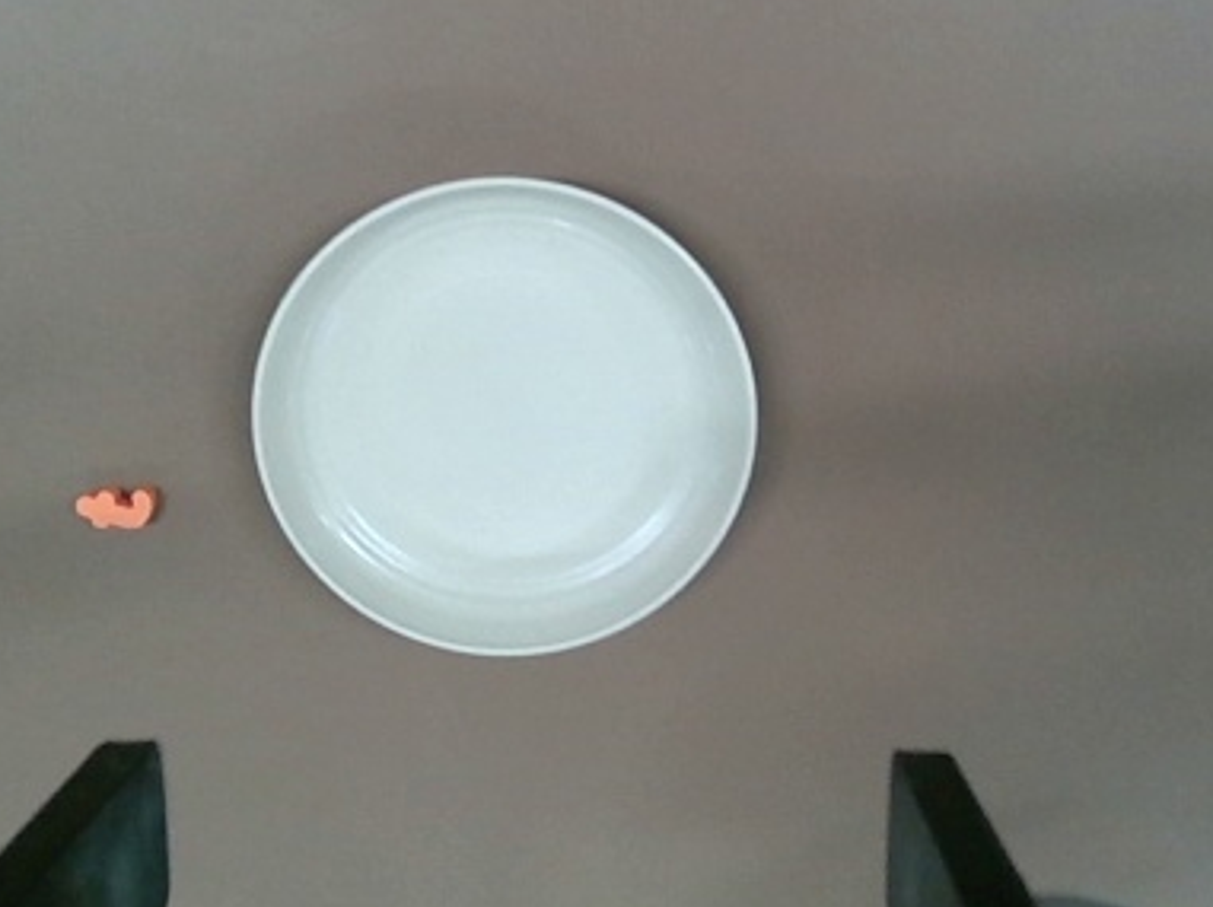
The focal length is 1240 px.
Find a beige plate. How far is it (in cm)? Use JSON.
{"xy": [507, 418], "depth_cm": 50.7}
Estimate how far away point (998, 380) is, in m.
0.51
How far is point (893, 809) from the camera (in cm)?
14.4
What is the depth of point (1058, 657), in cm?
54.5
